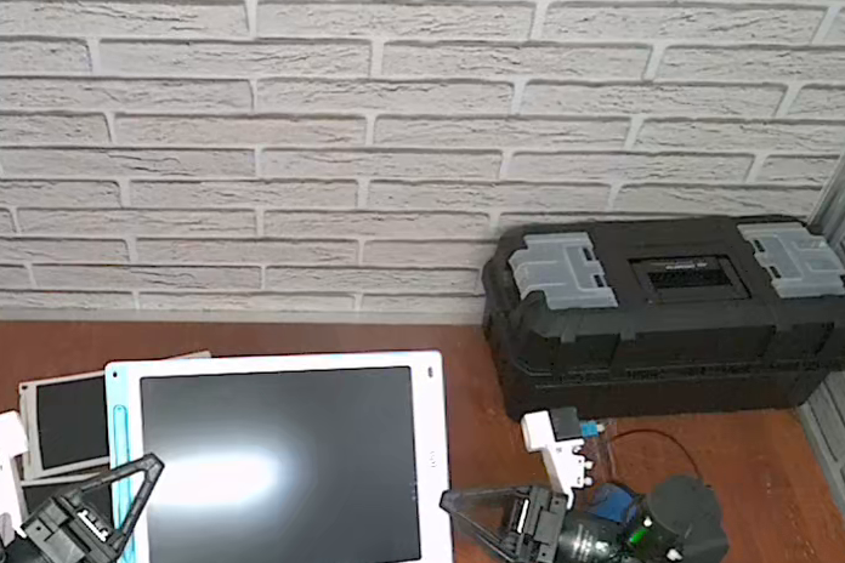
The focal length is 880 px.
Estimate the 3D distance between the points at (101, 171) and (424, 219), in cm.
41.6
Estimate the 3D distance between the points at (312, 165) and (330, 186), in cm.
4.7
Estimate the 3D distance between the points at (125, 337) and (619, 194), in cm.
67.9
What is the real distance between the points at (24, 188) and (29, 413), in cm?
28.5
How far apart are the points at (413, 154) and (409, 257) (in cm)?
15.8
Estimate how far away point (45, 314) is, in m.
1.257
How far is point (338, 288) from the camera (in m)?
1.234
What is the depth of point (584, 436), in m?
0.778
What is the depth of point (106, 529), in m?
0.645
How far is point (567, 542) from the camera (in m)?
0.741
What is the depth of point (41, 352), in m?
1.201
